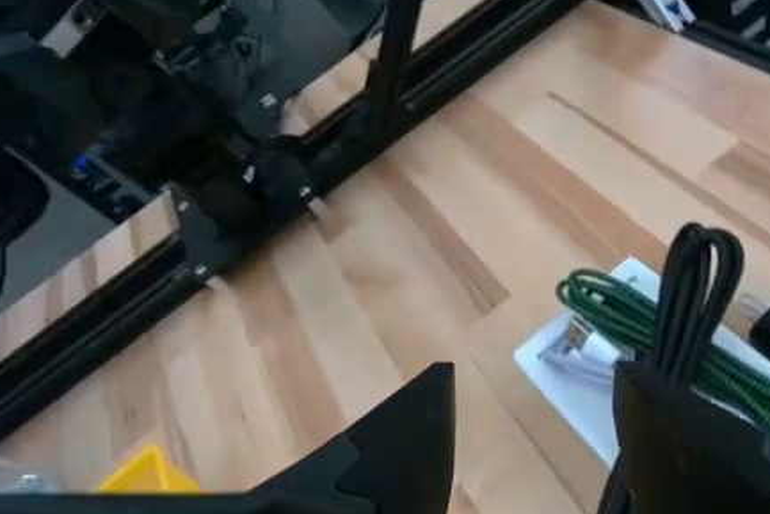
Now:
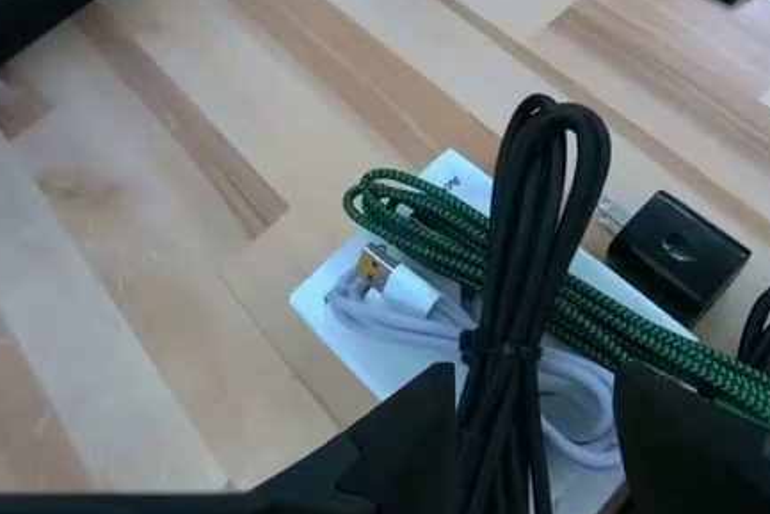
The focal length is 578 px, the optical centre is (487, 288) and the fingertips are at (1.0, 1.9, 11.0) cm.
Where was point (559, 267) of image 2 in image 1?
[703, 338]
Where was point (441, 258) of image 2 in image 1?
[622, 330]
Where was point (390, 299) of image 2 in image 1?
[586, 356]
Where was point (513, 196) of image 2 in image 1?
[673, 289]
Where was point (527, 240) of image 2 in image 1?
[681, 319]
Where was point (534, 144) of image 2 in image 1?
[688, 255]
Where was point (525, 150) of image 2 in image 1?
[682, 259]
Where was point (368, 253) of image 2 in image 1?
[573, 323]
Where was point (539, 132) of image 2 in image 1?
[692, 247]
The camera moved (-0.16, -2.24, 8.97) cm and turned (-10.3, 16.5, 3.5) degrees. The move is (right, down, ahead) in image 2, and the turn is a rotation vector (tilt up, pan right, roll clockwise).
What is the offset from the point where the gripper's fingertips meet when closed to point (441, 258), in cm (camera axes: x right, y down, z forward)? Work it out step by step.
In image 1: (622, 330)
Lens distortion: small
Without the rotation = (622, 330) rotated by (10.3, -16.5, -3.5) degrees = (452, 222)
Disparity in y = 222 - 258 = -36 px
Pixels from centre = 222 - 288 = -66 px
Depth = (focal length × move down - pixels from centre × move ahead) / disparity = (578 × (-2.24) - (-66) × 8.97) / (-36) = (-1294.72 - (-592.02)) / (-36) = -702.7 / (-36) = 19.5 cm
Right of the camera = (x - centre x) × depth / focal length = (441 - 487) × 19.5 / 578 = -1.6 cm
Down from the camera = (y - centre y) × depth / focal length = (258 - 288) × 19.5 / 578 = -1.0 cm
Offset = (right, down, depth) - fingertips = (-1.6, -1.0, 19.5) - (1.0, 1.9, 11.0) = (-2.6, -2.9, 8.5) cm
Between the fingers? no
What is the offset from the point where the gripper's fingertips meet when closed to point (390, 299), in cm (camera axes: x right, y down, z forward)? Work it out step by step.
In image 1: (586, 356)
Lens distortion: small
Without the rotation = (586, 356) rotated by (10.3, -16.5, -3.5) degrees = (419, 250)
Disparity in y = 250 - 299 = -49 px
Pixels from centre = 250 - 288 = -38 px
Depth = (focal length × move down - pixels from centre × move ahead) / disparity = (578 × (-2.24) - (-38) × 8.97) / (-49) = (-1294.72 - (-340.86)) / (-49) = -953.86 / (-49) = 19.5 cm
Right of the camera = (x - centre x) × depth / focal length = (390 - 487) × 19.5 / 578 = -3.3 cm
Down from the camera = (y - centre y) × depth / focal length = (299 - 288) × 19.5 / 578 = 0.4 cm
Offset = (right, down, depth) - fingertips = (-3.3, 0.4, 19.5) - (1.0, 1.9, 11.0) = (-4.3, -1.5, 8.5) cm
Between the fingers? no
